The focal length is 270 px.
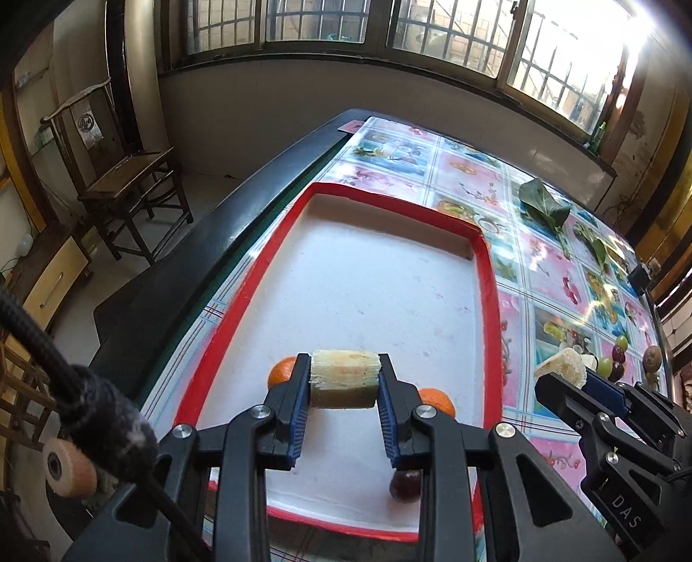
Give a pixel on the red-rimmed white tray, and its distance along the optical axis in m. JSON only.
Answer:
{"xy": [486, 259], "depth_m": 0.243}

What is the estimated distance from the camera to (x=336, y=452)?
153 millimetres

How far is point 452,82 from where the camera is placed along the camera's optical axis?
0.82 meters

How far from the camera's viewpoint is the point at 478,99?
0.83m

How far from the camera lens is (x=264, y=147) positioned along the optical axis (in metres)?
1.34

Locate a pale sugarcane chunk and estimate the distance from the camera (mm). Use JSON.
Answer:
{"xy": [344, 380], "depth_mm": 102}

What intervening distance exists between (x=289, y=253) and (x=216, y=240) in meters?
0.08

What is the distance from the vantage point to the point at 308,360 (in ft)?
0.36

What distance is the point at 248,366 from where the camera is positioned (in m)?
0.18

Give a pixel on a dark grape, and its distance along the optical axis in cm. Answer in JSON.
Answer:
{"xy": [404, 486], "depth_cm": 12.4}

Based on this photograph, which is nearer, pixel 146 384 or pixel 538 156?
pixel 146 384

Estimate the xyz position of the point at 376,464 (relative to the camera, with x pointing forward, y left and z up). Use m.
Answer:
(0.150, -0.022, -0.115)

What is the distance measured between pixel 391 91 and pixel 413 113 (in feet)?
0.48

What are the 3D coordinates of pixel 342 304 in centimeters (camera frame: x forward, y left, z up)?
(22.2, 0.0, -1.0)

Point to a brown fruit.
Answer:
[651, 359]

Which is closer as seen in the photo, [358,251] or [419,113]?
[358,251]

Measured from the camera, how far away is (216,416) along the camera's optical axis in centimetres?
15.6

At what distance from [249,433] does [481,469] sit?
0.239 feet

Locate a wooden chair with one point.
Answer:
[125, 177]

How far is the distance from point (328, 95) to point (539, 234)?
3.811 ft

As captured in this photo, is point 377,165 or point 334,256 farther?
point 377,165

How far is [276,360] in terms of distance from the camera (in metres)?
0.19
